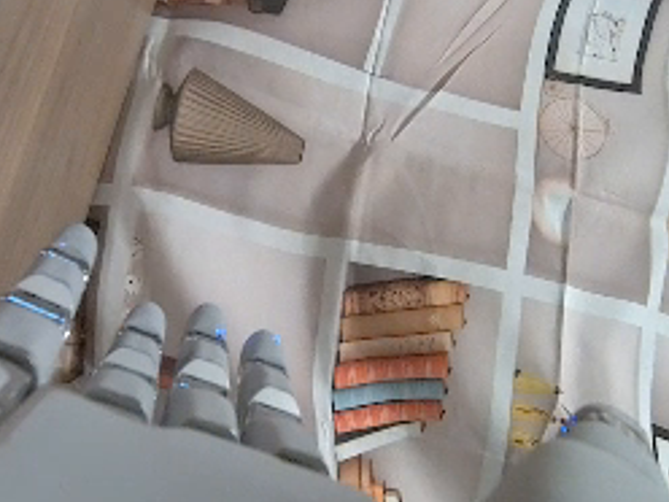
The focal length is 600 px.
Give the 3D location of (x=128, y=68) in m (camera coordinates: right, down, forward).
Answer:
(-0.173, -0.138, 0.487)

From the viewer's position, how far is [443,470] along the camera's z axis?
0.53m

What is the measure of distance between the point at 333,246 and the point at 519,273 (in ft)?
0.53

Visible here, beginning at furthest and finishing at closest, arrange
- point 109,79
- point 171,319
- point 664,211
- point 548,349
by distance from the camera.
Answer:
point 664,211
point 548,349
point 171,319
point 109,79

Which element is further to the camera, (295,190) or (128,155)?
(295,190)

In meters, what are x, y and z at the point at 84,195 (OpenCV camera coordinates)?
(-0.198, -0.040, 0.456)

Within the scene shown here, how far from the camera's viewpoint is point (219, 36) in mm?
527

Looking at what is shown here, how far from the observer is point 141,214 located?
1.609 feet

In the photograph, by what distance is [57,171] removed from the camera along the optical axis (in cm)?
38.2

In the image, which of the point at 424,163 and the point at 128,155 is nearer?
the point at 128,155

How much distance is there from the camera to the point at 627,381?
0.55 m

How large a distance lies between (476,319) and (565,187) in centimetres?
14.2

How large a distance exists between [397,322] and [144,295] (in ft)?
0.72

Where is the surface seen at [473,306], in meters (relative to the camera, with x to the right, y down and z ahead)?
(0.116, 0.045, 0.531)

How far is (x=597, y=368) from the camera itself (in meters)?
0.54

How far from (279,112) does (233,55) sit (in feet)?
0.20

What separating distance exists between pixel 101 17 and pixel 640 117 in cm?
49.0

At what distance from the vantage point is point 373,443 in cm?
52.3

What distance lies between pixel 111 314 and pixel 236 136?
0.583ft

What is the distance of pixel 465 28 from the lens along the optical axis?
0.59 metres

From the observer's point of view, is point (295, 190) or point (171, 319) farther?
point (295, 190)

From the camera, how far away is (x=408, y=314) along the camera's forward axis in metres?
0.53

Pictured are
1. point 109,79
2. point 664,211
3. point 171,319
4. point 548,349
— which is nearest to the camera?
point 109,79
